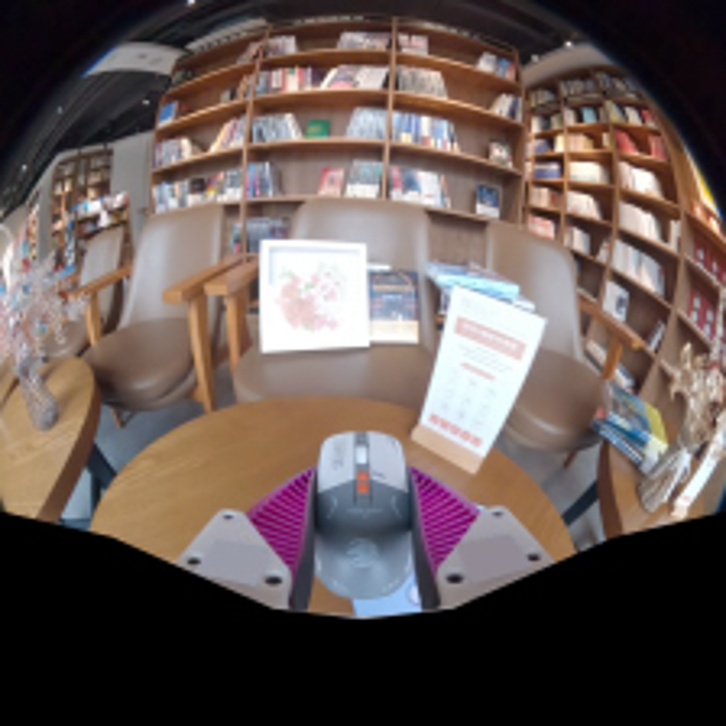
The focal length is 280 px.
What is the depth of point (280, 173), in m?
1.56
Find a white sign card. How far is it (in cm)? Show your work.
Pixel: (312, 296)
Edges: (260, 296), (367, 296)
Apparent size = 367 - 260 = 107 px
Physical size ≈ 28.5 cm
Distance = focal length · physical size / apparent size = 280 · 28.5 / 107 = 74.6 cm
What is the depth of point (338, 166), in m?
1.58
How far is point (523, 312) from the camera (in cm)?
23.8
